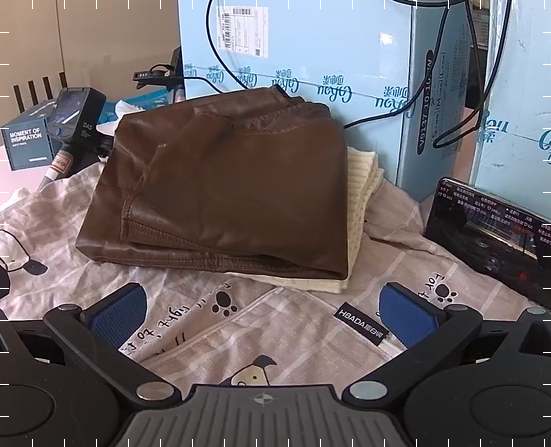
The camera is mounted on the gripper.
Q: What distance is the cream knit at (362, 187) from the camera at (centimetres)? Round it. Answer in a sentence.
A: The picture puts the cream knit at (362, 187) at a depth of 33cm.
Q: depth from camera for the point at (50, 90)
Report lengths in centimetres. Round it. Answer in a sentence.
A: Along the camera's viewing axis, the point at (50, 90) is 136cm out.
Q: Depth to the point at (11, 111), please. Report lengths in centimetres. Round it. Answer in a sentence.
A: The z-distance from the camera to the point at (11, 111) is 136cm.
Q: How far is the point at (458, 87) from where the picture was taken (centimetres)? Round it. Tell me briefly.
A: The point at (458, 87) is at a depth of 40cm.
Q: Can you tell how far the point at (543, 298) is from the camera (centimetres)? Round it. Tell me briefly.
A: The camera is separated from the point at (543, 298) by 25cm.
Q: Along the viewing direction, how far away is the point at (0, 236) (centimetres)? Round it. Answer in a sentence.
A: Relative to the camera, the point at (0, 236) sits at a depth of 31cm.
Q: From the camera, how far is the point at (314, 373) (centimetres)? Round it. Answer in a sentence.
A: As far as I can tell, the point at (314, 373) is 23cm from the camera.
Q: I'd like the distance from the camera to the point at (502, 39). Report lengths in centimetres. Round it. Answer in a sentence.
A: The distance between the lens and the point at (502, 39) is 22cm.
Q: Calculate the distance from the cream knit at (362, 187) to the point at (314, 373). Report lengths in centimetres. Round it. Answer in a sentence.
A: Between the cream knit at (362, 187) and the point at (314, 373), the distance is 18cm.
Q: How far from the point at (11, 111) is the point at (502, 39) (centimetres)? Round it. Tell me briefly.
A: Straight-line distance, the point at (502, 39) to the point at (11, 111): 189cm.
